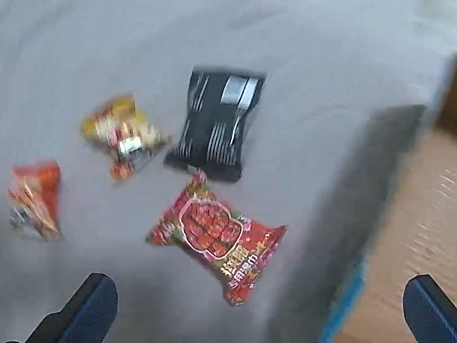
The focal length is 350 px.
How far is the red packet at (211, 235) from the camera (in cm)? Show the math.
Physical size: about 10.8 cm
Edge pixels: (168, 208), (264, 269)
Size in pixels = sqrt((264 - 168)^2 + (269 - 208)^2) = 114 px
Depth = focal length * physical size / size in pixels = 350 * 10.8 / 114 = 33.2 cm
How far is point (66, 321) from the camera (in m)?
0.077
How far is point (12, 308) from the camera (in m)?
0.348
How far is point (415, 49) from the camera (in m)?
0.356
